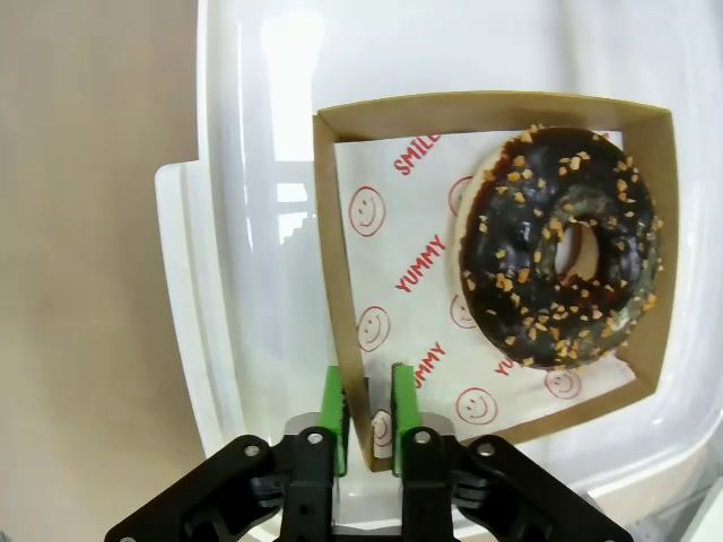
The brown paper tray at (325, 226): less than 2 in from camera? Return a boolean. Answer: false
Judging by depth only, is point (70, 361) nearer to the viewer than point (181, 500)? Return a boolean. Answer: false
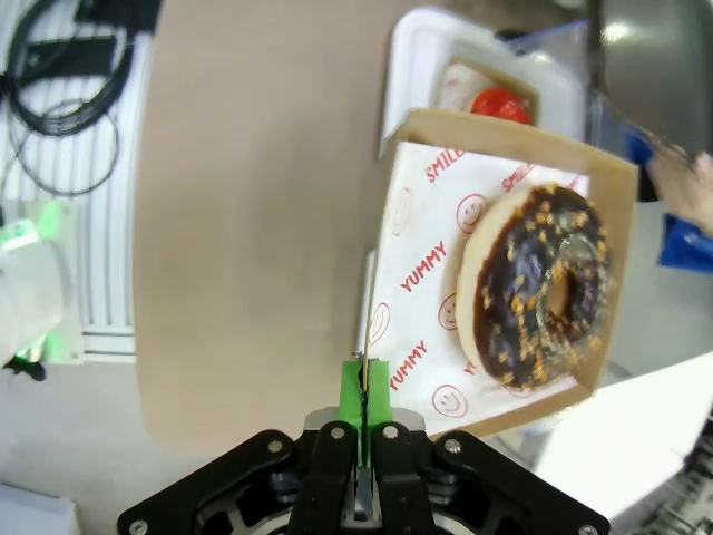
Point (202, 273): less than 7 in from camera? Return a boolean. Answer: false
Judging by depth only, is point (100, 334) nearer to the viewer than point (204, 427)? Return a boolean. Answer: false
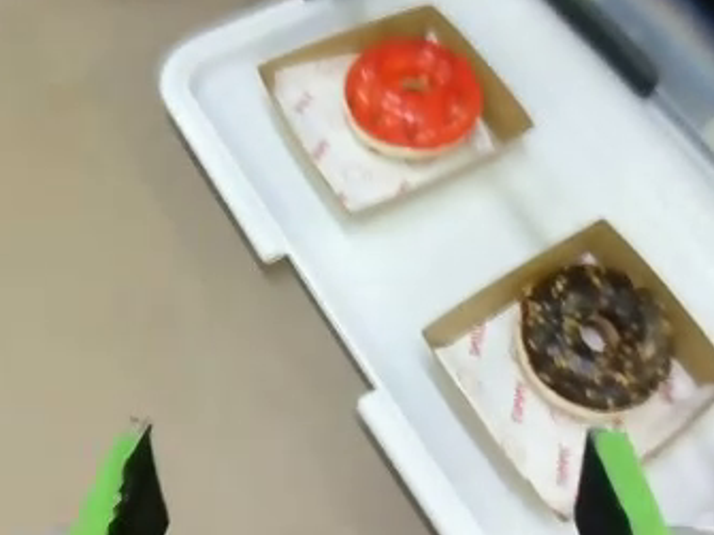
The chocolate donut at (591, 331): less than 32 in from camera? Return a boolean. Answer: true
Judging by depth only, is point (646, 350) nearer to the viewer than point (109, 107)? Return a boolean. Answer: true
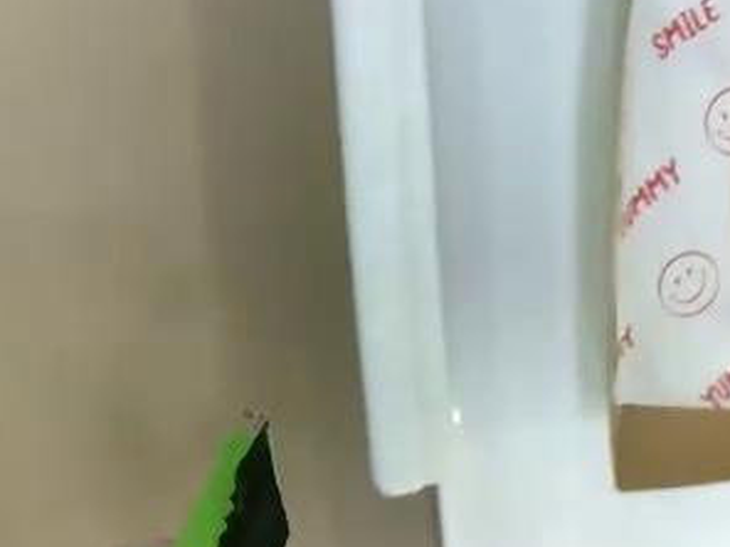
Point (161, 60): less than 20 in from camera? Return a boolean. Answer: true
